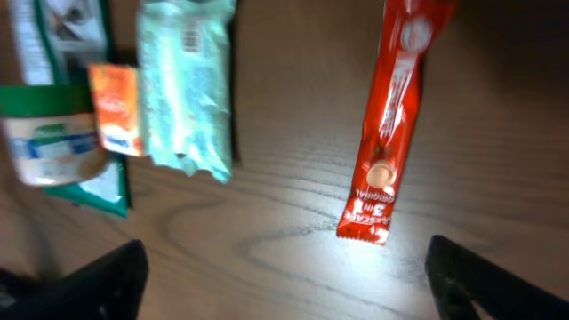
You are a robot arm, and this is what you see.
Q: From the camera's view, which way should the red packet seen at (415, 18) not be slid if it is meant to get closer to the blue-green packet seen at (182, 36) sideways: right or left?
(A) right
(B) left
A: (A)
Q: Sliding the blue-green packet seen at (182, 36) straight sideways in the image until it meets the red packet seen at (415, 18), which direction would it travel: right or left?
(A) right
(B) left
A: (A)
